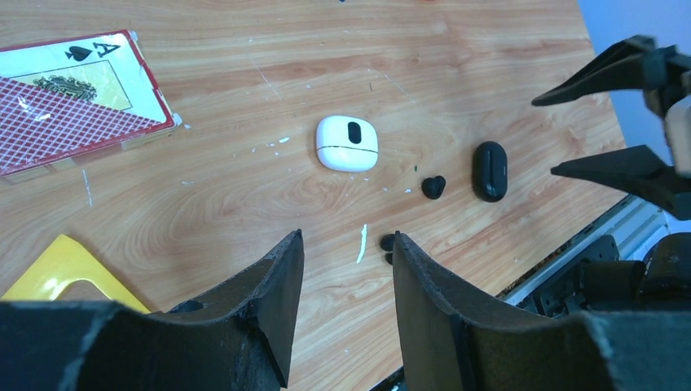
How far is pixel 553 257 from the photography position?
0.436m

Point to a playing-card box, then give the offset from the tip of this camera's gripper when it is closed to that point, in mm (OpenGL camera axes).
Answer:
(73, 102), offset (-155, 72, -47)

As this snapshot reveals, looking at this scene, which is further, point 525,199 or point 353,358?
point 525,199

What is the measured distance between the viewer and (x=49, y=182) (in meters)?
0.201

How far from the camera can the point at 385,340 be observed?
0.295m

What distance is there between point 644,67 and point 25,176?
1.247ft

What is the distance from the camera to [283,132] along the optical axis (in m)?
0.279

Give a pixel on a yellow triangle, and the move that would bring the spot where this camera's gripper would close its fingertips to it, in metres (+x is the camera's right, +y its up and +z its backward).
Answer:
(57, 265), offset (-0.155, -0.018, -0.036)

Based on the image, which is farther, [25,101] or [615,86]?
[615,86]

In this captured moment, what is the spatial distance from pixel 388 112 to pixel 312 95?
0.256 ft

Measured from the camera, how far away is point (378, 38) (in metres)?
0.344

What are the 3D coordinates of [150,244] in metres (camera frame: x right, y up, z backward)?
(-0.128, -0.029, -0.222)

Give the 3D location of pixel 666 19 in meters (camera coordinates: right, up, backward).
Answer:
(0.478, 0.273, -0.530)

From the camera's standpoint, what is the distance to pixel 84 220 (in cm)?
20.6

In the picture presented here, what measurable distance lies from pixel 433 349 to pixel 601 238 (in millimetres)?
523

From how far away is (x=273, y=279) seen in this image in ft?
0.309

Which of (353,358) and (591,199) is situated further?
(591,199)

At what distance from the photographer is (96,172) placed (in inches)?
8.39

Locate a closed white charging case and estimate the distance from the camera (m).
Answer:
(348, 143), 0.279 m

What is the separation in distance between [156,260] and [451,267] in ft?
0.836
